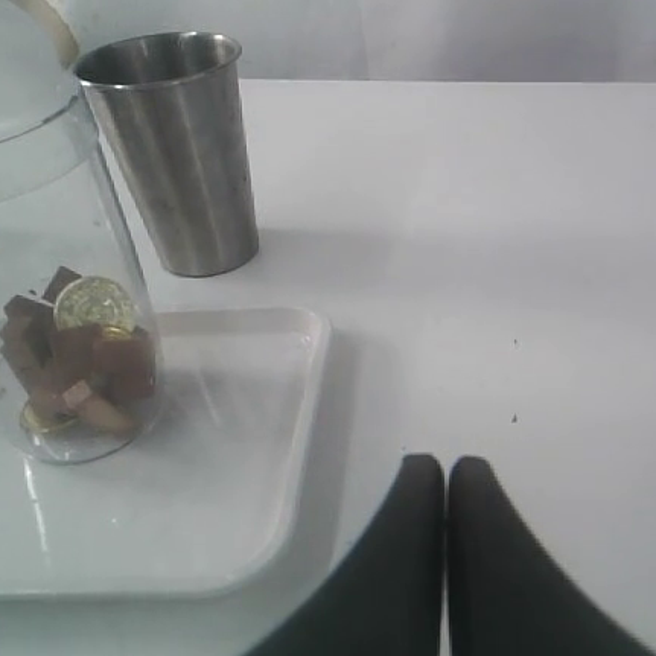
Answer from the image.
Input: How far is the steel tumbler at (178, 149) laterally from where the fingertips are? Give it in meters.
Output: Left by 0.139 meters.
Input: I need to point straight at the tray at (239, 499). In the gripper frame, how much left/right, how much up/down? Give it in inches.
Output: Left by 3.3 inches, then down by 4.2 inches.
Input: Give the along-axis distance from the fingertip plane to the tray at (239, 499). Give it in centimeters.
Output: 17.9 centimeters.
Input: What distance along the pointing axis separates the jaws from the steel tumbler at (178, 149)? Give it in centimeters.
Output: 32.5 centimeters.
